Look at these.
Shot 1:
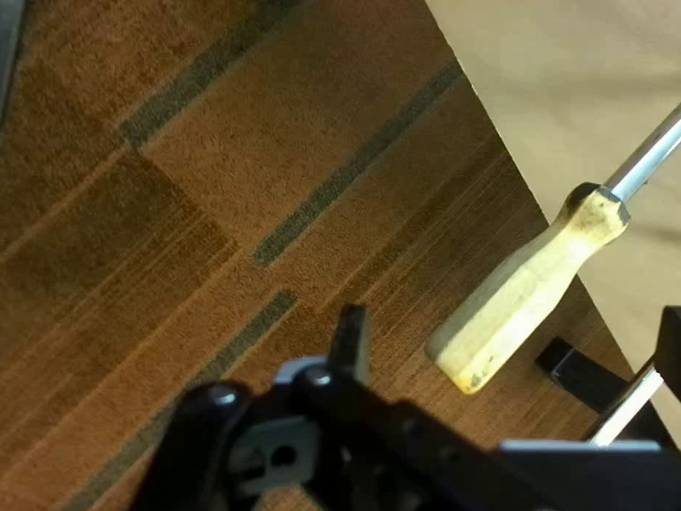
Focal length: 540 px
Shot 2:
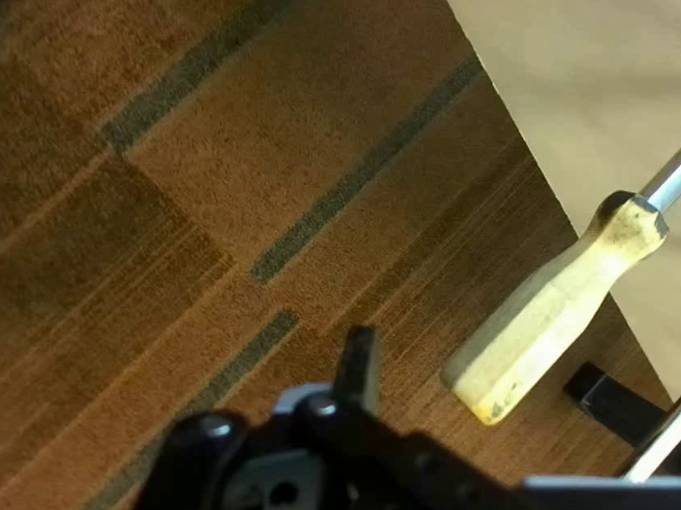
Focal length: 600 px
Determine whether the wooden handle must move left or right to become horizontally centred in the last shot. left
